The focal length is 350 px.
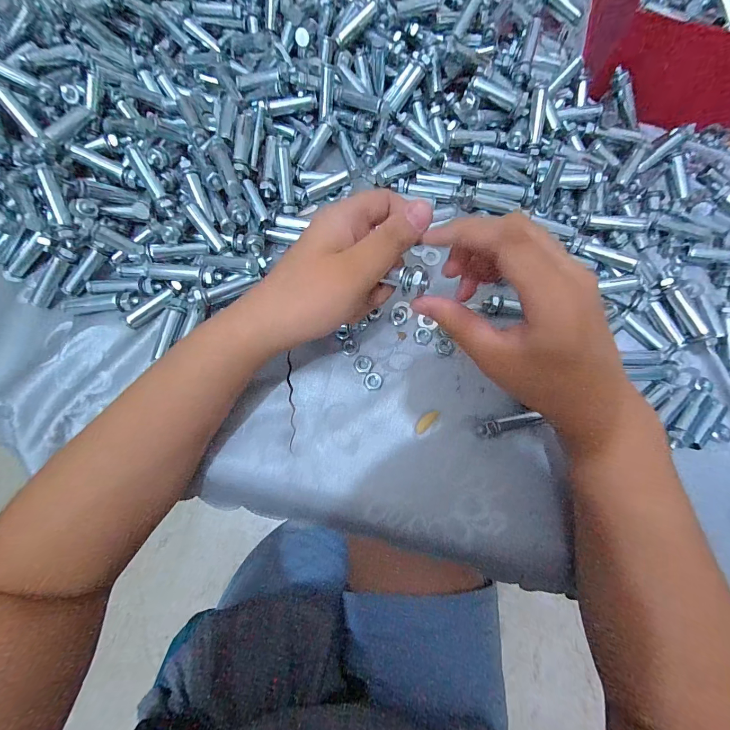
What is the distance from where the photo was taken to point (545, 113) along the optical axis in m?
0.296

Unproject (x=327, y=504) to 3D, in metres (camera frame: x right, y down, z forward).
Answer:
(-0.026, 0.097, 0.241)

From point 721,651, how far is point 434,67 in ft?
1.455

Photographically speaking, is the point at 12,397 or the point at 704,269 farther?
the point at 704,269

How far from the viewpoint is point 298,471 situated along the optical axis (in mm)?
244

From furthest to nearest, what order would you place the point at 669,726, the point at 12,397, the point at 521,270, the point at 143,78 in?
the point at 143,78
the point at 12,397
the point at 669,726
the point at 521,270

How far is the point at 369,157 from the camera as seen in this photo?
0.985ft

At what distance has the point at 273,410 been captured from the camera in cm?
25.2

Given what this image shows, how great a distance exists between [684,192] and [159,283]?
1.480 feet

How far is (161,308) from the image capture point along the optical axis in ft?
0.869

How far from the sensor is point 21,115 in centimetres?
26.1

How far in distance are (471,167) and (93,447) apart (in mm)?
342

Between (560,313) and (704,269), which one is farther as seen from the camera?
(704,269)

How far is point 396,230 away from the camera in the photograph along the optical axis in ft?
0.592

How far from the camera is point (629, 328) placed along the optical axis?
0.896 feet

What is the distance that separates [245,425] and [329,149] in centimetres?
25.3

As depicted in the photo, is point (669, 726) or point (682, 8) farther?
point (682, 8)

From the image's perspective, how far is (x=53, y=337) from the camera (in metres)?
0.263

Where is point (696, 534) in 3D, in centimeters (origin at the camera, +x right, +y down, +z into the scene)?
(18.5, 9.4, 19.3)

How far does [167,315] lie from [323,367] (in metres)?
0.126

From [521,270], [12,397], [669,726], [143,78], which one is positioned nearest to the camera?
[521,270]

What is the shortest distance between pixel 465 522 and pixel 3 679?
10.01 inches

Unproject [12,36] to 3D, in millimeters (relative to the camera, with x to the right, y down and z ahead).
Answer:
(-281, -262, 276)
